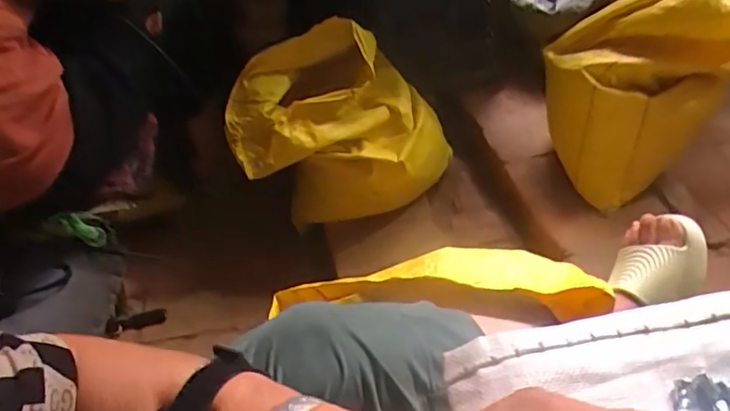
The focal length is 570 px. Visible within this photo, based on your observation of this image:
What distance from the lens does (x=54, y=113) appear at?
0.73 metres

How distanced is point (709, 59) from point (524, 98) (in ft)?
1.28

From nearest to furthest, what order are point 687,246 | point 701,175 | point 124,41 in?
point 687,246, point 124,41, point 701,175

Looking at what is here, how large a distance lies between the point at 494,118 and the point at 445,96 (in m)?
0.13

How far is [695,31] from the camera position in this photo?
3.009ft

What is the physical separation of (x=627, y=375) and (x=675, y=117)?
79.1 cm

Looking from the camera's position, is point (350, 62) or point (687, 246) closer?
point (687, 246)

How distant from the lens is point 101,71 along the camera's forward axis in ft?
2.85

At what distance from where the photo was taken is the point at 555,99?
107.5cm

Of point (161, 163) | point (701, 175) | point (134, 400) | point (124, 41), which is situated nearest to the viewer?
point (134, 400)

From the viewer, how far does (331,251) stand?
44.47 inches

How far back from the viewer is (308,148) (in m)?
0.96

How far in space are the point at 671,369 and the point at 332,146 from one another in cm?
72.3

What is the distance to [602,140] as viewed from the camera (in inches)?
40.01

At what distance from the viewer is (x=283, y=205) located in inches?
45.55

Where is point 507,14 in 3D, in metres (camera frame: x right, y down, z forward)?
(0.314, -0.422, 1.256)

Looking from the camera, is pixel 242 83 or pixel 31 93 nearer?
pixel 31 93

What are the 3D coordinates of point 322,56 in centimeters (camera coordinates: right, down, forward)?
(-7.5, -25.9, 98.5)

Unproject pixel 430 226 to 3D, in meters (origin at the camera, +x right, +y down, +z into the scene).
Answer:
(0.125, 0.040, 1.093)

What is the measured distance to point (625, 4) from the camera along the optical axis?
3.178ft

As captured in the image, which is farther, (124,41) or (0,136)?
(124,41)

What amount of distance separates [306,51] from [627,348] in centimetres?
77.0

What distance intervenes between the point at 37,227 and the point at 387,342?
0.62 metres
